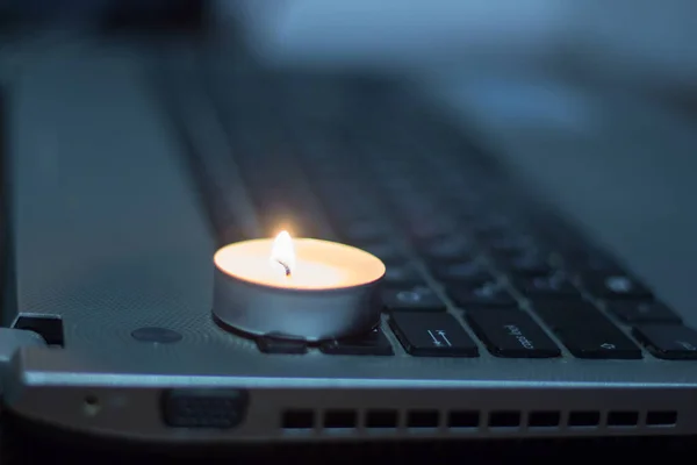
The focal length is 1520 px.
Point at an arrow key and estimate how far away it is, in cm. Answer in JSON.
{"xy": [432, 335], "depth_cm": 34.3}
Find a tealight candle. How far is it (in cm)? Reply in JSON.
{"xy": [296, 288], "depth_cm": 32.9}
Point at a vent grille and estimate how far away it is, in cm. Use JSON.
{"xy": [473, 419], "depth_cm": 32.3}
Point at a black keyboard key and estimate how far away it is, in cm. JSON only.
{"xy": [587, 330], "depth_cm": 35.5}
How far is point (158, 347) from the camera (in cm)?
32.5
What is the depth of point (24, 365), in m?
0.306
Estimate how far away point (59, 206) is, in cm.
43.1
